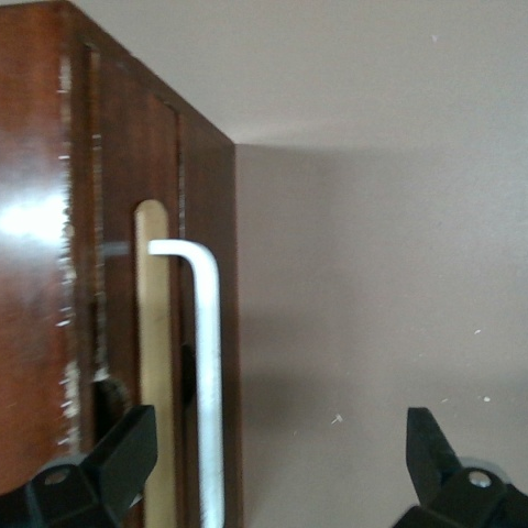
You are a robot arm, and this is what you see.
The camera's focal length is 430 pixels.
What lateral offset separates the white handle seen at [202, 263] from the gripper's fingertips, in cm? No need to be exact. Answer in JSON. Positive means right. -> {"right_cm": -4}
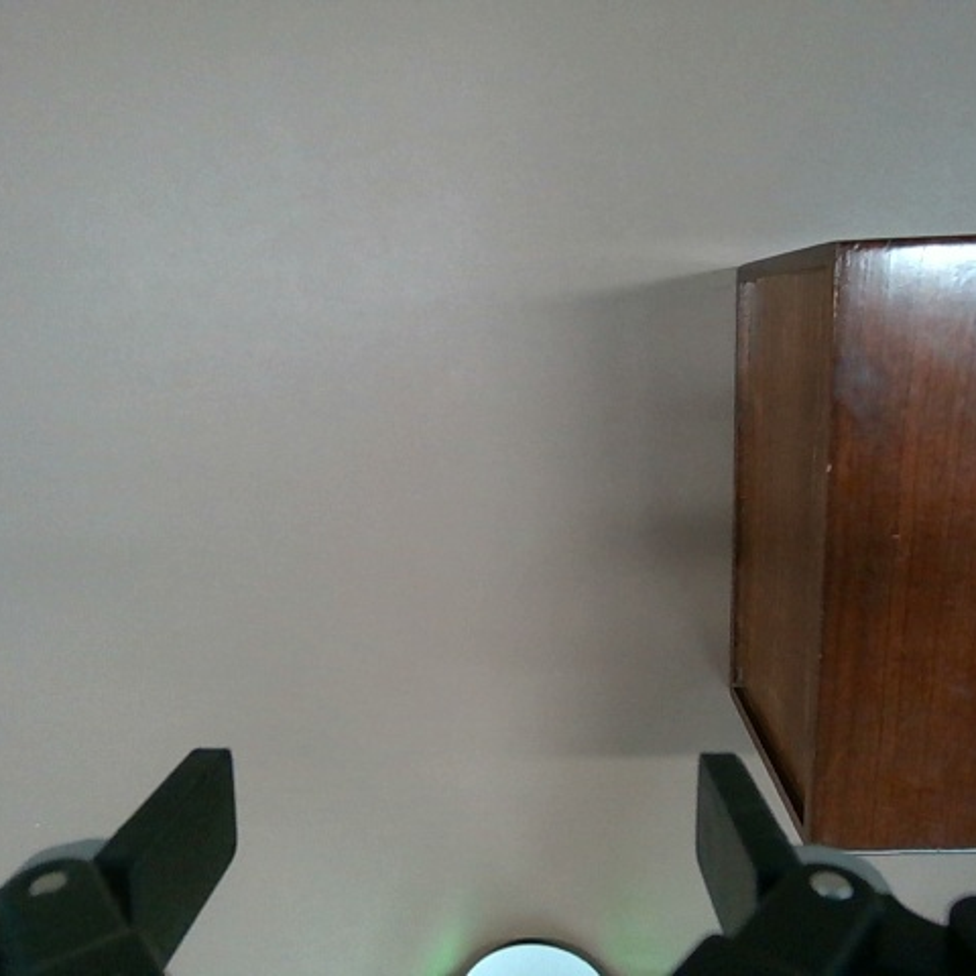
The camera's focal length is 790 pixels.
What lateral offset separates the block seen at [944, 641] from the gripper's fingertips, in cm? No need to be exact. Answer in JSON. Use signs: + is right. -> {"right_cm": 24}
